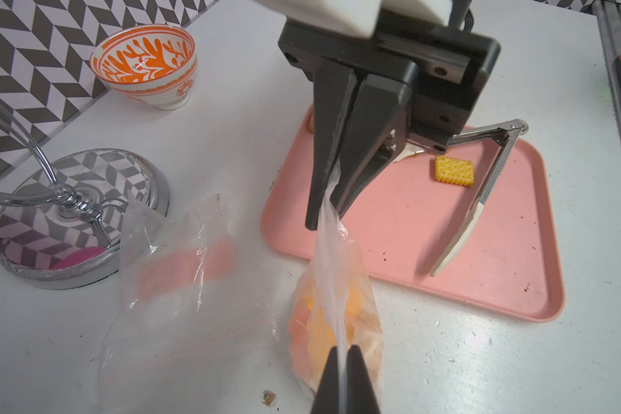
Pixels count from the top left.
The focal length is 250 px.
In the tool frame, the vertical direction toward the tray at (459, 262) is down.
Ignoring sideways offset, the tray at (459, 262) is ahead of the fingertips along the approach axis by 14.0 cm.
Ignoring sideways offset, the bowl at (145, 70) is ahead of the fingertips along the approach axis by 32.6 cm.
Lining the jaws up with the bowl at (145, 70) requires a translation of 25.6 cm to the left and 9.4 cm up.
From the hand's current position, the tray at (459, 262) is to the right.
